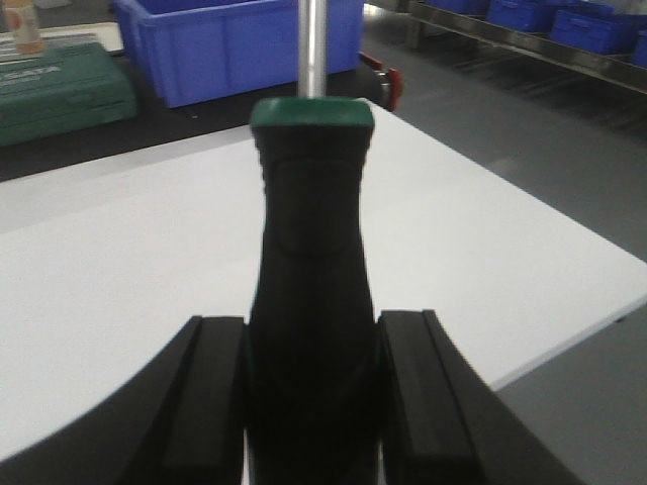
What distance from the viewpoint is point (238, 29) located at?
932 millimetres

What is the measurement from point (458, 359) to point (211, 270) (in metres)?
0.580

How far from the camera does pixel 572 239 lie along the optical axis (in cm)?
68.9

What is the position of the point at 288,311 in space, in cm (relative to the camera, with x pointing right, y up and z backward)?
(-0.5, -1.7, -9.4)

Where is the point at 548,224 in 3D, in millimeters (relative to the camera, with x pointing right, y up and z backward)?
(336, -6, -719)

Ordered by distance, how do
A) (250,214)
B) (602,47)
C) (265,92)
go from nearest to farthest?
(250,214) → (265,92) → (602,47)

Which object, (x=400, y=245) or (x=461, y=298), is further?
(x=400, y=245)

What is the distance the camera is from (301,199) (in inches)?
3.59

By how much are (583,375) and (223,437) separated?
157.8cm

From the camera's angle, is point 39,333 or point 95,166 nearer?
point 39,333

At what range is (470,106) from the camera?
9.500ft

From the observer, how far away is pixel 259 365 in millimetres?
97

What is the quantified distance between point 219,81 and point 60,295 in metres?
0.527

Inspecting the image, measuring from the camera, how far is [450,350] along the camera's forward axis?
93mm

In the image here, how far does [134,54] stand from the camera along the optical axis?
1.065m

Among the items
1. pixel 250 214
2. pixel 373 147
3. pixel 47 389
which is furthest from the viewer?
pixel 373 147

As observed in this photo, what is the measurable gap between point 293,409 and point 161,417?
3.1 centimetres

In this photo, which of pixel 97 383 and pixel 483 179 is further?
pixel 483 179

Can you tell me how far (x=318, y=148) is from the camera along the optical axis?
3.47 inches

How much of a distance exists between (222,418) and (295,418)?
2.5 centimetres

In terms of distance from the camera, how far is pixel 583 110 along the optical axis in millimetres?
2822

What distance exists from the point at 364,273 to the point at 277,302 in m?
0.018

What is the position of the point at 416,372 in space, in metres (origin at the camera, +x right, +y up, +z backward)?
(0.018, -0.026, -0.086)
